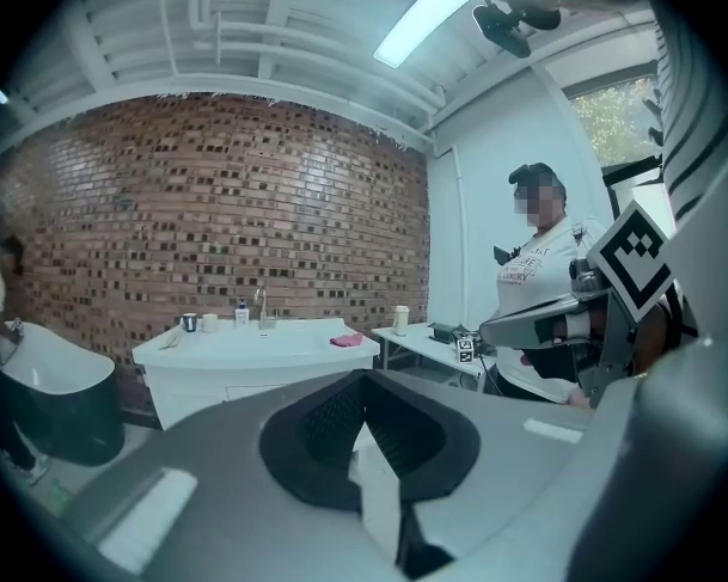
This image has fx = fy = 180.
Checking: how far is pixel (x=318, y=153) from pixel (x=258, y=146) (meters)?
0.423 m

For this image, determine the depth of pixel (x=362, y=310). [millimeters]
1348 mm

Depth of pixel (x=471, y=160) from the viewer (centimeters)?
121.7 cm

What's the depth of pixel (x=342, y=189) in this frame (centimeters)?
121.2 cm

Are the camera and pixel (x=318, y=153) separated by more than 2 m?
no

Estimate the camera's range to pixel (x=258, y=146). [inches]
35.3 in

